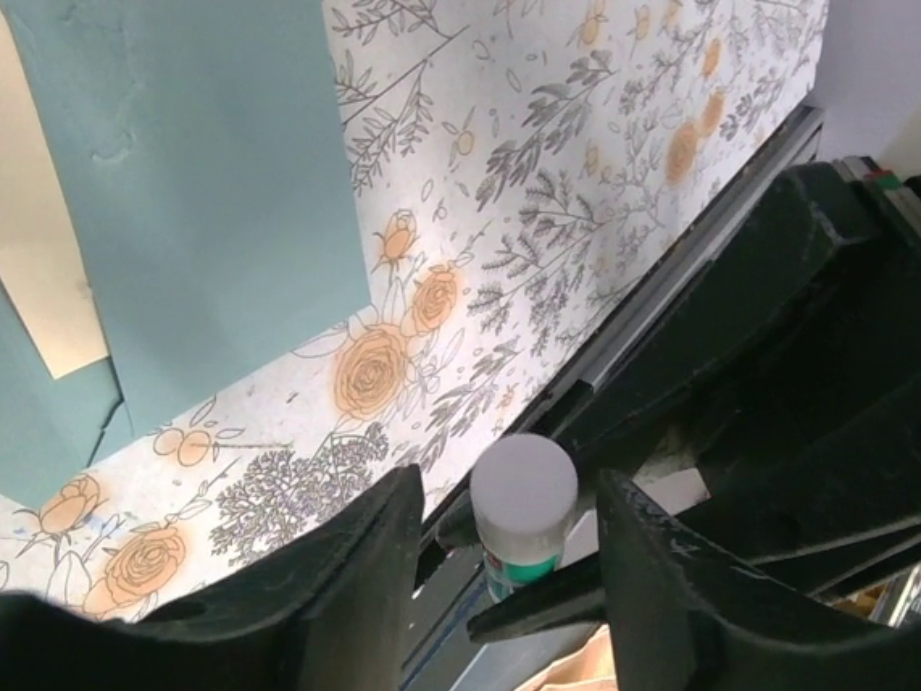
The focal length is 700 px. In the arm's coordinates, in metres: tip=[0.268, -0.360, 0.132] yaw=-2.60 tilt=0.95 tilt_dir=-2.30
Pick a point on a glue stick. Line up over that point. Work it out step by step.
Glue stick: pixel (525, 485)
Spot straight below the gripper: (194, 317)
Offset right in the image ~ -0.011 m, after correcting for the viewing angle (in raw pixels, the point is right of the landing spot)
Offset up in the image ~ 0.013 m, after correcting for the viewing angle (in raw pixels, the point is below the landing spot)
Image right, in the arm's axes = (cos(yaw), sin(yaw)) = (cos(-2.60), sin(-2.60)) = (-0.857, -0.516)
Image up, in the arm's axes = (-sin(yaw), cos(yaw)) = (0.516, -0.857)
Move = offset right * image right + offset up * image up = -0.011 * (-0.857, -0.516) + 0.013 * (0.516, -0.857) = (0.016, -0.005) m
Goal = tip + move = (0.268, -0.360) + (0.016, -0.005) = (0.284, -0.365) m
Distance to move = sqrt(0.016**2 + (-0.005)**2) = 0.017 m
Lined up before the move (within 0.02 m)? 0.017 < 0.02, so yes
